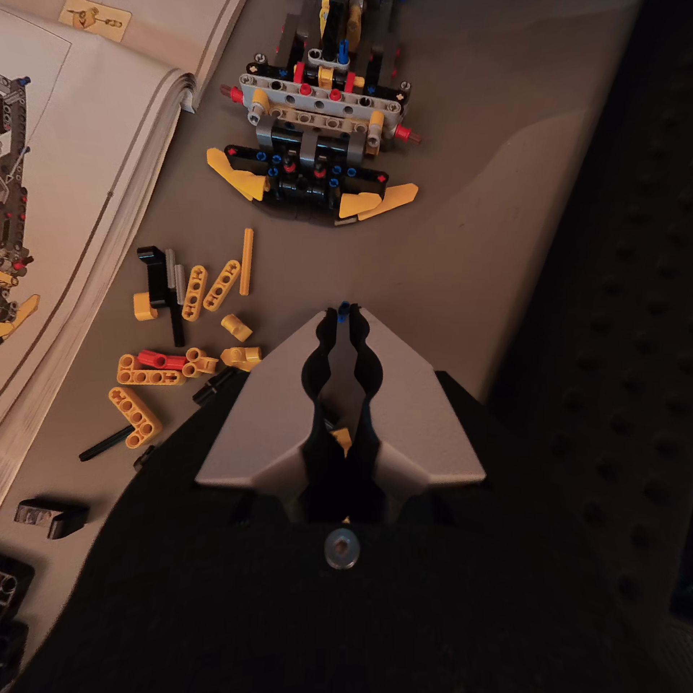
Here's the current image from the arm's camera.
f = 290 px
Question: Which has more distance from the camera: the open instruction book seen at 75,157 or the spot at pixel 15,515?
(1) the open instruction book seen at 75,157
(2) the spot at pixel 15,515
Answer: (1)

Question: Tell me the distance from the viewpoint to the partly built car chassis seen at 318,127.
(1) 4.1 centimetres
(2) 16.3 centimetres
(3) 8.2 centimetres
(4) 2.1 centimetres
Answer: (2)

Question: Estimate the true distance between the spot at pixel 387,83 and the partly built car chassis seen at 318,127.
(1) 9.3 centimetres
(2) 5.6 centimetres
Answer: (2)

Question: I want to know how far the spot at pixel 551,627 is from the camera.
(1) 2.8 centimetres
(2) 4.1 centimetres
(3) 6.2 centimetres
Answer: (2)

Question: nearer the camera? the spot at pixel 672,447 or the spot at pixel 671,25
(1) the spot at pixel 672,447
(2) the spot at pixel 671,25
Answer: (1)

